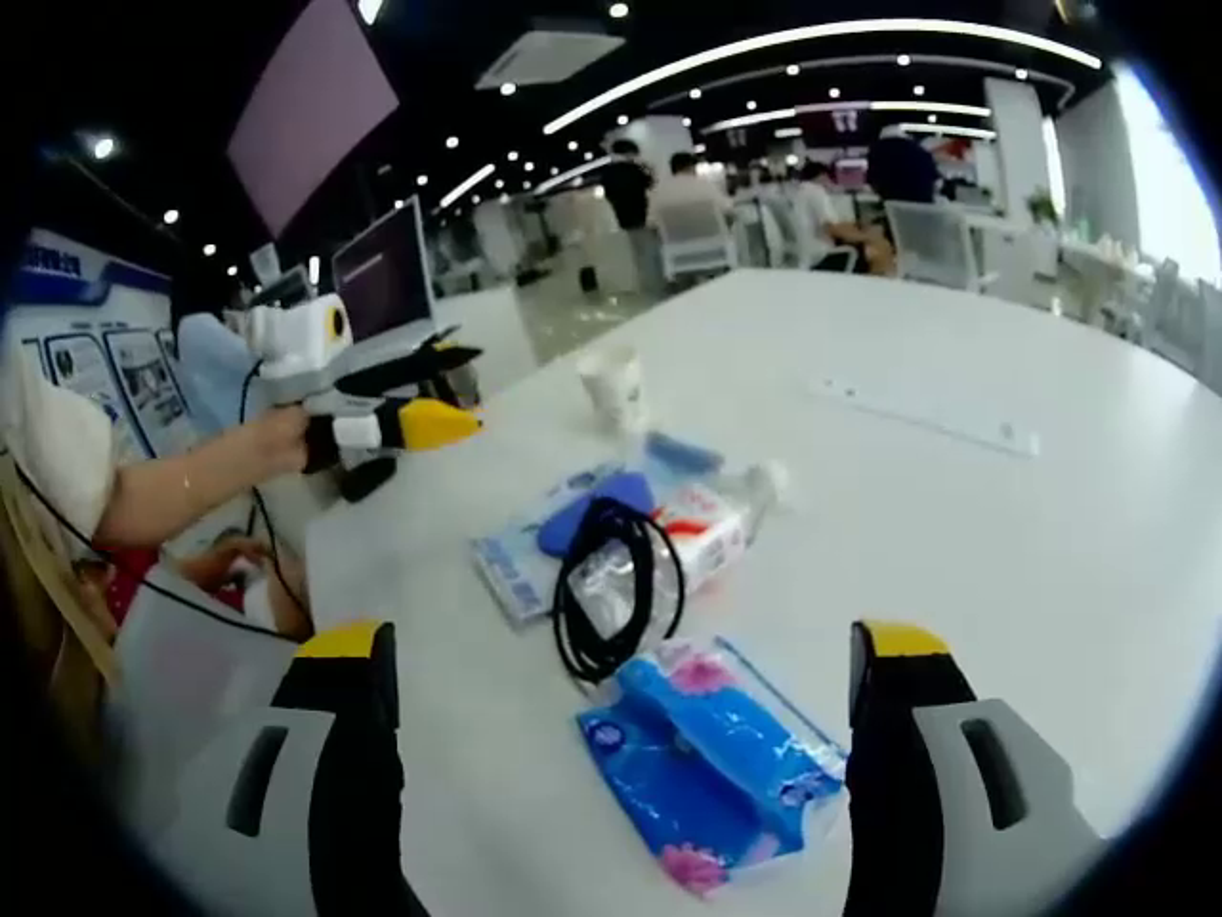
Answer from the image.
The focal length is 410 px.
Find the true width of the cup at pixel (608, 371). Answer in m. around 0.055 m
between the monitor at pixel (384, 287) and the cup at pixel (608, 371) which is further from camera the monitor
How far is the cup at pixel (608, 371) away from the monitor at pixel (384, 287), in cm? around 51.8 cm
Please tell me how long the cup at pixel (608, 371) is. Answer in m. around 0.094 m
